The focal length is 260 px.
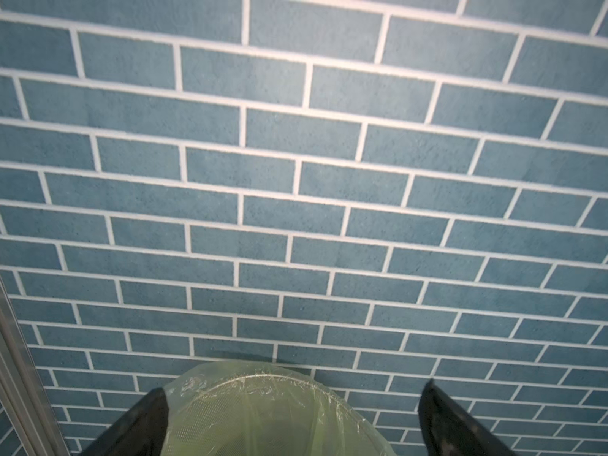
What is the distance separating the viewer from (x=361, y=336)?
0.373 m

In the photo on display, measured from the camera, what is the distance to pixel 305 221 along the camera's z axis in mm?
310

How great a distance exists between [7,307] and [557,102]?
69.0cm

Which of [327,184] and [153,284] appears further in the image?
[153,284]

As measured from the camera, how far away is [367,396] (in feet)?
1.367

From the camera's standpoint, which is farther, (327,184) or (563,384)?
(563,384)

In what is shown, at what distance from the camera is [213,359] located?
0.374 metres

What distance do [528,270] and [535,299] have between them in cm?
5.1

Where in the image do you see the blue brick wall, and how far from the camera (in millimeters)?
(292, 178), 292 millimeters

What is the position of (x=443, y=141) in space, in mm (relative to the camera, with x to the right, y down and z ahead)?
(147, -84, 287)

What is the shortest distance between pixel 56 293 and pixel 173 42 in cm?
33.1

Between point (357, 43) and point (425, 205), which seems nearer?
point (357, 43)

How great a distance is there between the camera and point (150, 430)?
0.075 metres

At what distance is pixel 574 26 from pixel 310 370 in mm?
466

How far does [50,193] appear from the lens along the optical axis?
0.281 metres

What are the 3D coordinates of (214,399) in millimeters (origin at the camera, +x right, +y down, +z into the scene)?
(-112, 199, 298)

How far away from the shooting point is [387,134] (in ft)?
0.925

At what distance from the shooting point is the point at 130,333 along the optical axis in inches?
13.79
